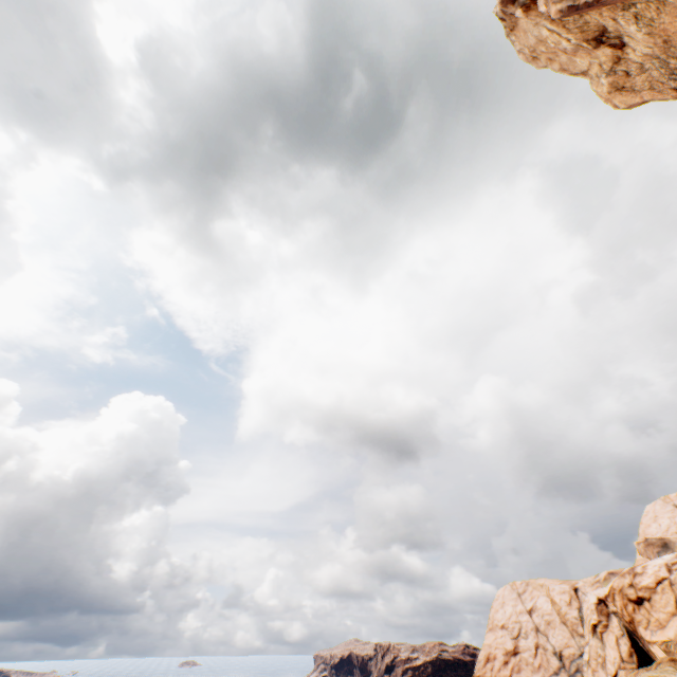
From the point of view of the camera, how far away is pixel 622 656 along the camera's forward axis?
161ft

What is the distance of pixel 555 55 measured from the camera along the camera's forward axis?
17.8 meters

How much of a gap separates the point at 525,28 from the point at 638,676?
60.9 meters

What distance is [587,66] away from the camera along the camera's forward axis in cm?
1680

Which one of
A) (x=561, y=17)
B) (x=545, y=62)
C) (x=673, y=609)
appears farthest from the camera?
(x=673, y=609)

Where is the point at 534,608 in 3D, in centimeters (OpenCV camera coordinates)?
(4384, 6038, 7562)

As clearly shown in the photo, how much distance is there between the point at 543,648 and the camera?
69.5m

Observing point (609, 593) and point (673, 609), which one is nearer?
point (673, 609)

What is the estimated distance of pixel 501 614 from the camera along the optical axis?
261 ft

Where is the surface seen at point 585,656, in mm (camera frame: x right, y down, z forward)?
(40612, 52265, 55656)

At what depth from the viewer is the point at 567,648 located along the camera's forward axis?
65.8 metres

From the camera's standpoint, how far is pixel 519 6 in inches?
605

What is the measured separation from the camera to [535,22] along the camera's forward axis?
15.8 metres

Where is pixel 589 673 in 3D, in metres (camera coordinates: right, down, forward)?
(39.61, 52.79, 53.38)

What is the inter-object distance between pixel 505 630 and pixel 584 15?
105 m

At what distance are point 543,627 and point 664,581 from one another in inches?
1450

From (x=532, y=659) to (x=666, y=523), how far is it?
38846 millimetres

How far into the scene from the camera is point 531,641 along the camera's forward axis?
71.9 metres

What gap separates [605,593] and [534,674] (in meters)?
25.4

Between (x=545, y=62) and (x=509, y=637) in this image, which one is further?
(x=509, y=637)

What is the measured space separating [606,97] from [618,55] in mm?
2862

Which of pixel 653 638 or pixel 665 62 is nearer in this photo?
pixel 665 62

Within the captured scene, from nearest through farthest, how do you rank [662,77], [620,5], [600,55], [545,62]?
[620,5]
[662,77]
[600,55]
[545,62]
